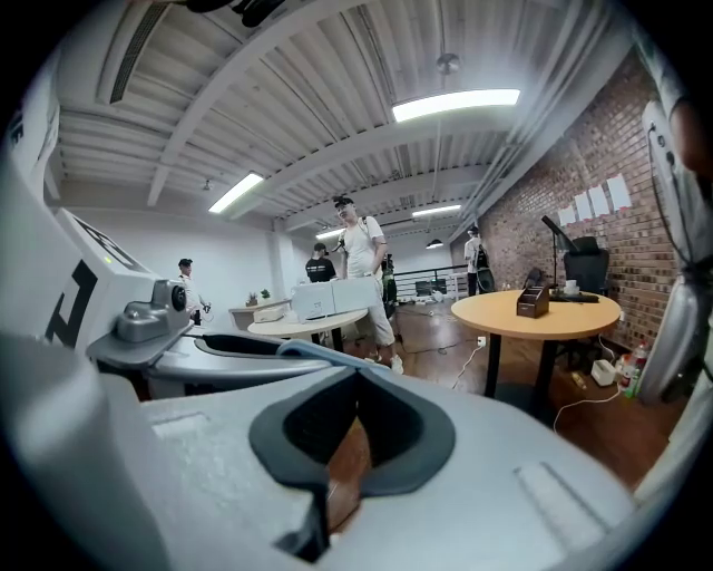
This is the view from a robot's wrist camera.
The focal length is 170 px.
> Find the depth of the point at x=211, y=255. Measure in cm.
271.8
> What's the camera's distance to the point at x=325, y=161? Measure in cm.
212.6
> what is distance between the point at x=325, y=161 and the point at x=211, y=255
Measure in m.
2.837
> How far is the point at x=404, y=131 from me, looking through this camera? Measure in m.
1.679
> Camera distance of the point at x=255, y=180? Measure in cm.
172.4
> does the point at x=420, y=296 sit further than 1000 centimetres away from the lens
Nope.
